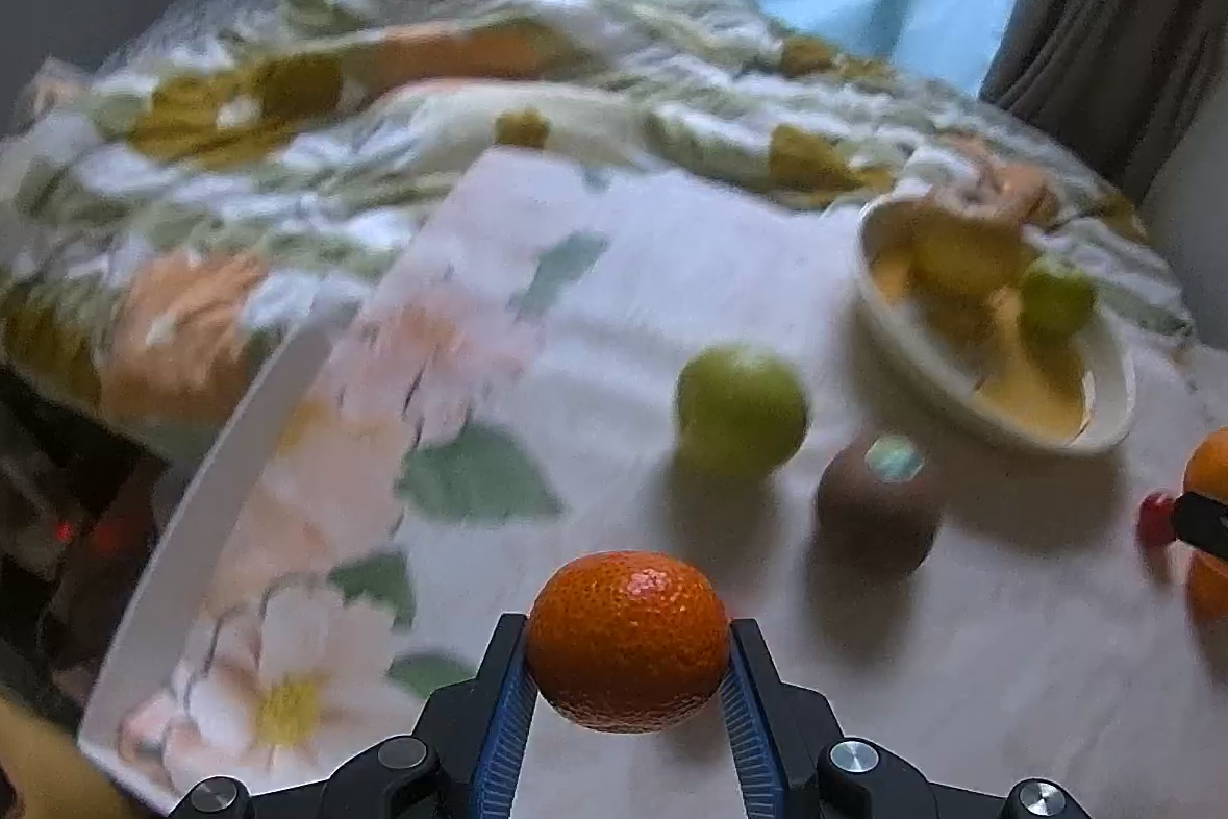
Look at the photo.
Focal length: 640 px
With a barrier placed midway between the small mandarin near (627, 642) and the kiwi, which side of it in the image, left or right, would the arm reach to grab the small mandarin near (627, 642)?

left

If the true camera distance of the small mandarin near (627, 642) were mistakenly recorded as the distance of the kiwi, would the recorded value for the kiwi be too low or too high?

too low

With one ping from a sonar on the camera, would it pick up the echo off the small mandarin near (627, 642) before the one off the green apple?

yes

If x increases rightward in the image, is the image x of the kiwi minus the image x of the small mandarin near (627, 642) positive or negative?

positive

